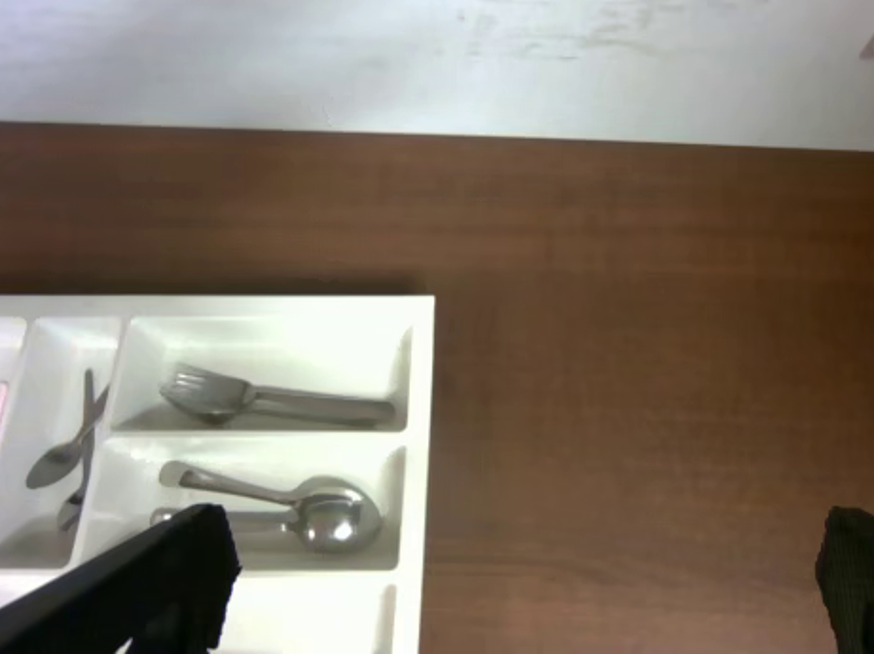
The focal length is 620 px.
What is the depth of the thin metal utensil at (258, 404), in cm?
54.2
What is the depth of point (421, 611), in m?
0.484
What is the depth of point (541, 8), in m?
0.493
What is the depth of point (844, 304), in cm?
58.1
